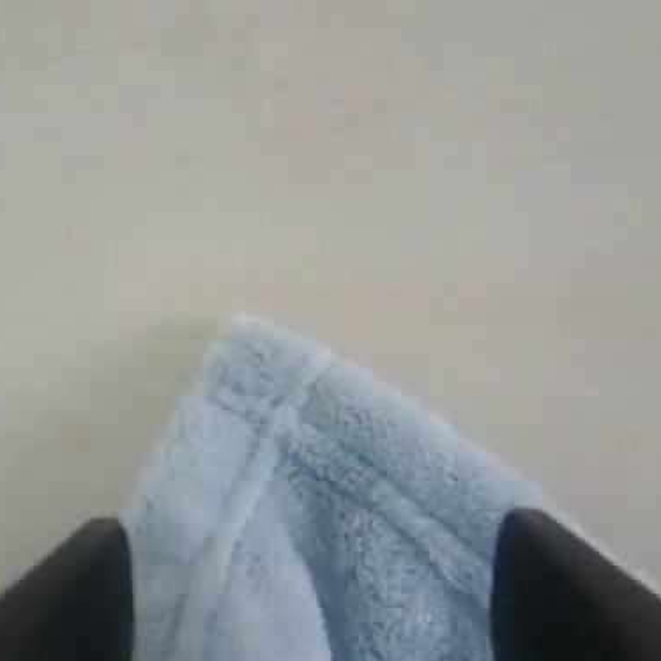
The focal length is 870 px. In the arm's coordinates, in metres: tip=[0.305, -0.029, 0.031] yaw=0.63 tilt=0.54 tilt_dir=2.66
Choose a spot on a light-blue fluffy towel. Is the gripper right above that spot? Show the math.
Light-blue fluffy towel: pixel (352, 601)
Spot straight below the gripper: (374, 588)
Offset right in the picture: about -0.004 m
Offset up in the picture: about -0.002 m
Picture right, in the arm's axes = (cos(yaw), sin(yaw)) = (cos(0.63), sin(0.63)) = (0.808, 0.589)
Picture up, in the arm's axes = (-sin(yaw), cos(yaw)) = (-0.589, 0.808)
Move = offset right * picture right + offset up * picture up = -0.004 * (0.808, 0.589) + (-0.002) * (-0.589, 0.808) = (-0.002, -0.004) m
Goal = tip + move = (0.305, -0.029) + (-0.002, -0.004) = (0.303, -0.033) m
Distance to move = sqrt((-0.002)^2 + (-0.004)^2) = 0.004 m
Lined up (within 0.02 m)? 0.004 < 0.02, so yes
